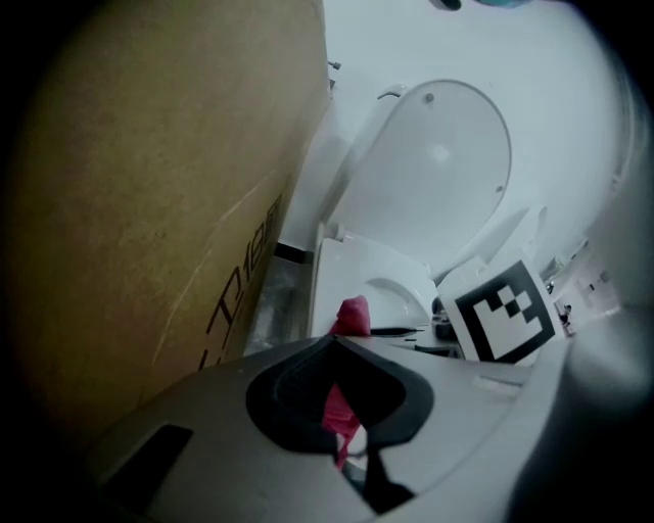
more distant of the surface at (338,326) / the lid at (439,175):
the lid at (439,175)
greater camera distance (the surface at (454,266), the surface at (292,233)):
the surface at (454,266)
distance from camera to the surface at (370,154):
21.9 centimeters
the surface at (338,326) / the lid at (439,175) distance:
32.0 centimeters
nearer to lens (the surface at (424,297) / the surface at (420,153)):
the surface at (420,153)
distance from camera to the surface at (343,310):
16.4 centimeters
